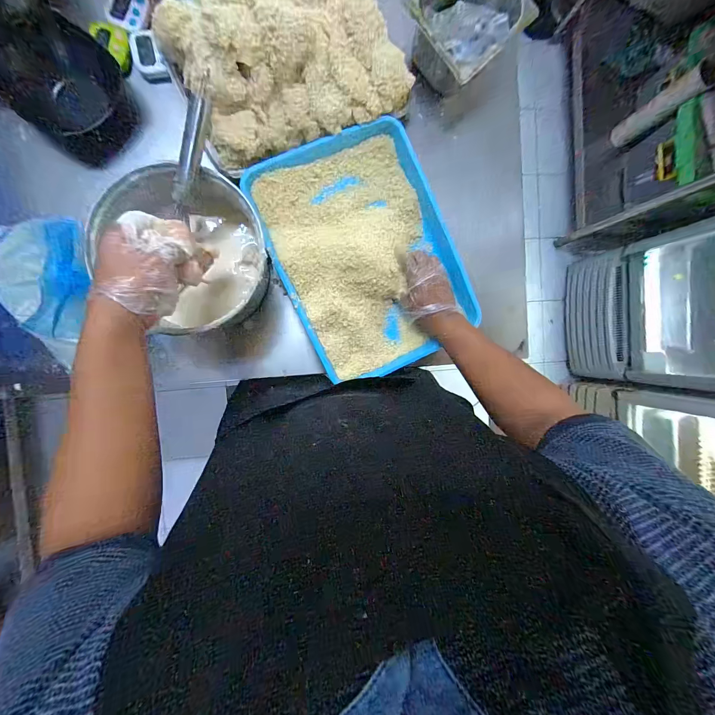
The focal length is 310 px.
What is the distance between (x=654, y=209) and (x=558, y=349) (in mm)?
625

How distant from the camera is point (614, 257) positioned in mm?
1250

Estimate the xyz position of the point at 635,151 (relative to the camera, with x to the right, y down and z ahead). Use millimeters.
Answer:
(1124, -835, 1272)

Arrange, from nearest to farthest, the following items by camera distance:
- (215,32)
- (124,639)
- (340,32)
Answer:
(124,639), (215,32), (340,32)

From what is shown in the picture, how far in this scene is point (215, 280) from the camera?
535 millimetres

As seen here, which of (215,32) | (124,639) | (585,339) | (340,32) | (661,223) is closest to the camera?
(124,639)

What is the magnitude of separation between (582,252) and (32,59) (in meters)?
1.725

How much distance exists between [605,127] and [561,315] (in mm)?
827

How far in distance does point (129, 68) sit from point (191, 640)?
0.819 meters

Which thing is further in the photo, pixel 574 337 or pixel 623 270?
pixel 574 337

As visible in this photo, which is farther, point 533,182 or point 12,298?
point 533,182

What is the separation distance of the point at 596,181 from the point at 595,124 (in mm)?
297

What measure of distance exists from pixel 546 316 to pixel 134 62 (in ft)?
5.440

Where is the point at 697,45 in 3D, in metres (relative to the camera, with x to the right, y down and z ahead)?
(1.252, -1.149, 1.157)

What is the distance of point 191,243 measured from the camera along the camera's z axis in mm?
388

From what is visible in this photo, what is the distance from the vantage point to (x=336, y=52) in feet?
1.576

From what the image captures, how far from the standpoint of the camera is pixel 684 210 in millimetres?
1068

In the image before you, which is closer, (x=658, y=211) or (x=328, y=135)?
(x=328, y=135)

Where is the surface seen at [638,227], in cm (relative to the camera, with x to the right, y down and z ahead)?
(105.3, -48.6, 117.9)

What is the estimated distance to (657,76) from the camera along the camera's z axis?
128.6 centimetres

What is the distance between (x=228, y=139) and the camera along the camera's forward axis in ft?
1.655

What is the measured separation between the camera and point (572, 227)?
4.625ft

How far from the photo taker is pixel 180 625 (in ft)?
0.821
